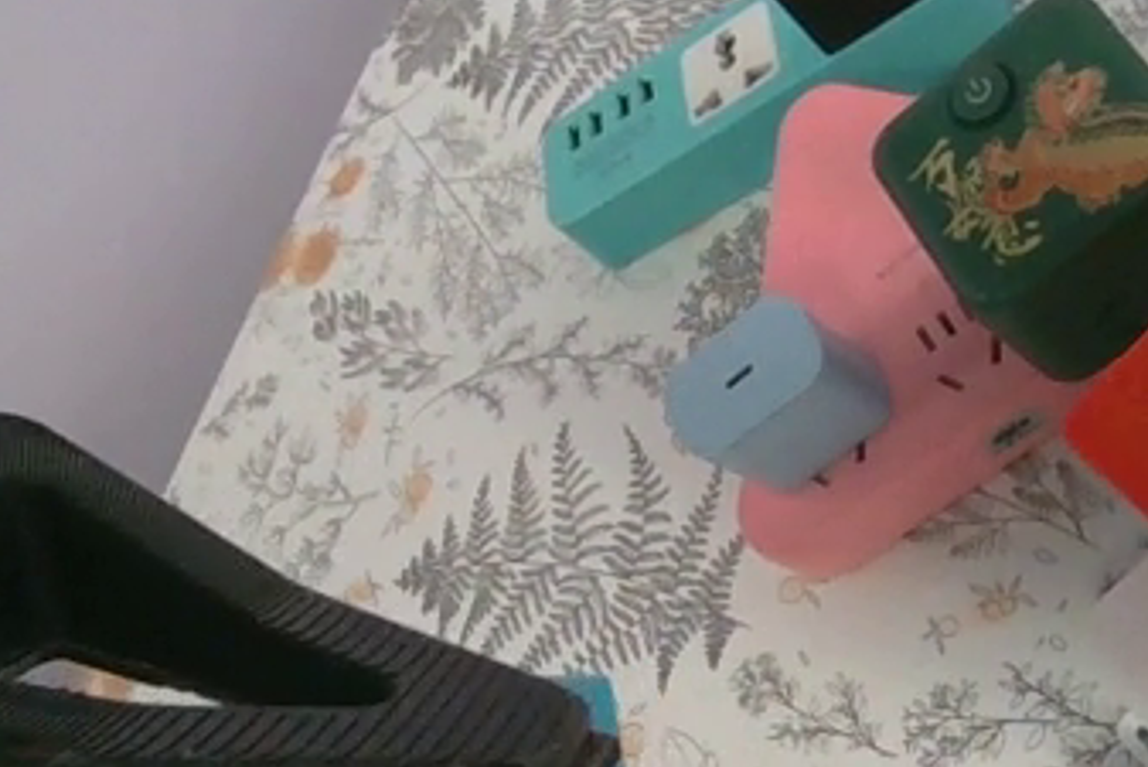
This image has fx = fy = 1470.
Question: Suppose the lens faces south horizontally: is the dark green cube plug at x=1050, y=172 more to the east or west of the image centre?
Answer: west

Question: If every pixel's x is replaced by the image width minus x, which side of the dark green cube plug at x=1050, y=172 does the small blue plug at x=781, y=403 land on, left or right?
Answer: right

